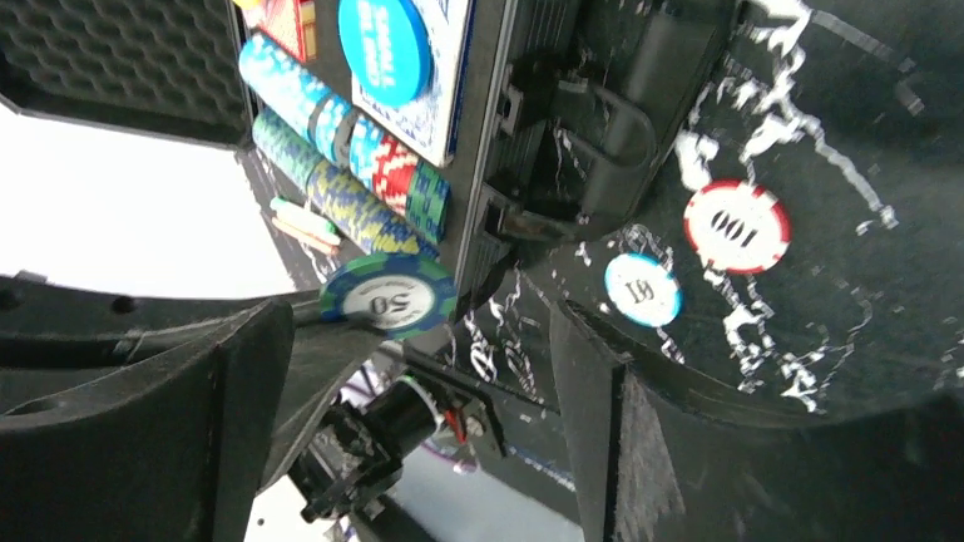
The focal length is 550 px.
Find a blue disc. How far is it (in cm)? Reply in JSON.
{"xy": [381, 26], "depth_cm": 20.3}
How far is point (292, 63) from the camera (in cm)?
31.5
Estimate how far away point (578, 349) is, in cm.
11.8
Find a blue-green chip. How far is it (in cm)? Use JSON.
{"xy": [392, 290], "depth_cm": 15.7}
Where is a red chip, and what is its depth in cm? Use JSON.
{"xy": [736, 221], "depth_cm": 21.2}
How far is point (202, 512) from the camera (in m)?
0.094
